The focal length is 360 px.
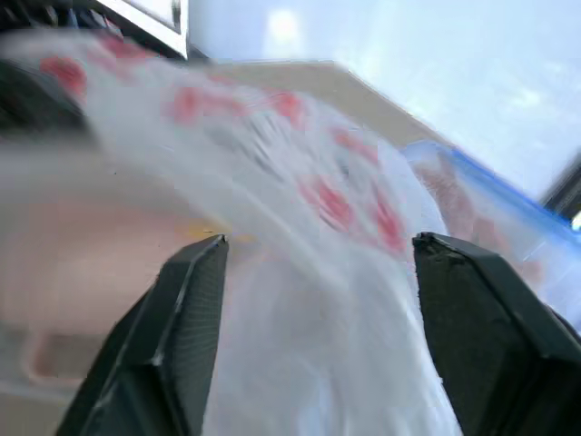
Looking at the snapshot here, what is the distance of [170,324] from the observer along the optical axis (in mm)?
62

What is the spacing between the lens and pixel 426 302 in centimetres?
9.5

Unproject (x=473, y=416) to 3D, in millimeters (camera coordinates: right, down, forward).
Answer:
(38, 40, 71)

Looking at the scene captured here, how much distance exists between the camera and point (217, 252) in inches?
3.71

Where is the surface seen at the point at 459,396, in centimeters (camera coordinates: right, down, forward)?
(3.7, 3.8, 7.5)

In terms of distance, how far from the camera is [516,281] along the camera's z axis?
0.070 m

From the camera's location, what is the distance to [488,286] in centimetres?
6.8

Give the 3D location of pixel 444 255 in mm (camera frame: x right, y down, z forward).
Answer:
(38, 9, 85)

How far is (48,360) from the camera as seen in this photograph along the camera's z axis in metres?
0.196

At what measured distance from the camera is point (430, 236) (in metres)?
0.096

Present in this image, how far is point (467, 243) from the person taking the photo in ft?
0.291

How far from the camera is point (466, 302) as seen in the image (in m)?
0.073
